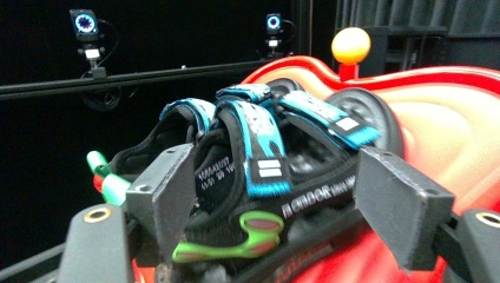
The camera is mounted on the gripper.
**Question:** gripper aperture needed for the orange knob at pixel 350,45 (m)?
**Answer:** About 0.034 m across.

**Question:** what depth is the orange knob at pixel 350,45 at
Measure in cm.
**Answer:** That's 23.2 cm.

